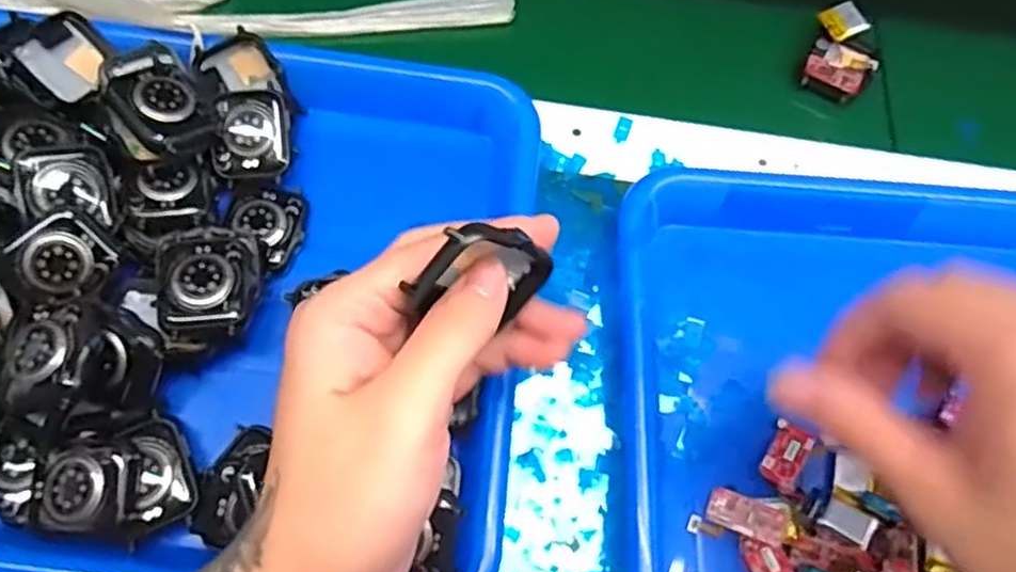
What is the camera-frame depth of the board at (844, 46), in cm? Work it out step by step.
Edges: (857, 6), (828, 99)
True span across the line of sight: about 5.4 cm
Span in the image = sqrt((857 - 828)^2 + (99 - 6)^2) = 97 px
Focal length: about 740 px
Depth = focal length * true span / span in the image = 740 * 5.4 / 97 = 41.2 cm
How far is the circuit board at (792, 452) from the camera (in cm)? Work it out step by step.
Edges: (801, 428), (770, 486)
True span across the line of sight: about 2.8 cm
Span in the image = sqrt((801 - 770)^2 + (486 - 428)^2) = 66 px
Depth = focal length * true span / span in the image = 740 * 2.8 / 66 = 31.4 cm
